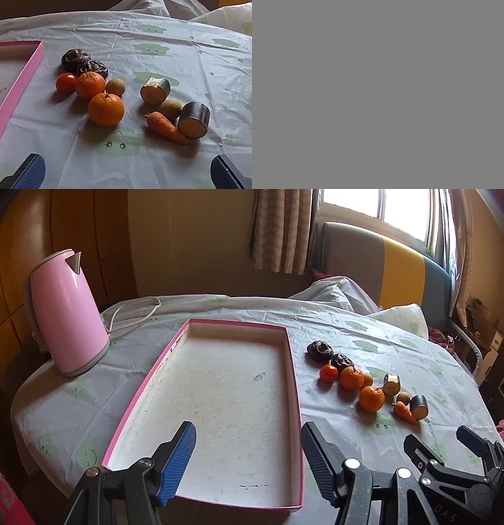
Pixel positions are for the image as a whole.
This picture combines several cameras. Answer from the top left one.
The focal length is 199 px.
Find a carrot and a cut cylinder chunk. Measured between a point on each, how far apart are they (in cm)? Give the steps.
Carrot: at (168, 129), depth ≈ 21.1 cm
Cut cylinder chunk: at (193, 119), depth ≈ 19.9 cm
Gap across the image ≈ 2.7 cm
Depth gap = 21.1 − 19.9 = 1.2 cm
Distance = √(gap across the image² + depth gap²) = √(2.7² + 1.2²) = 3.0 cm
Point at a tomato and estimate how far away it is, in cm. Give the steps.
Pixel: (66, 81)
Edges: (64, 93), (67, 72)
Size in pixels = √((67 − 64)² + (93 − 72)²) = 21 px
Real size ≈ 2.8 cm
Depth = focal length × real size / size in pixels = 199 × 2.8 / 21 = 26.5 cm
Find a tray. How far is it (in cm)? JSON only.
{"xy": [10, 104], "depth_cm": 22.2}
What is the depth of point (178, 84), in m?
0.295
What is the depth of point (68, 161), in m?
0.190
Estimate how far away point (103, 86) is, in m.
0.250
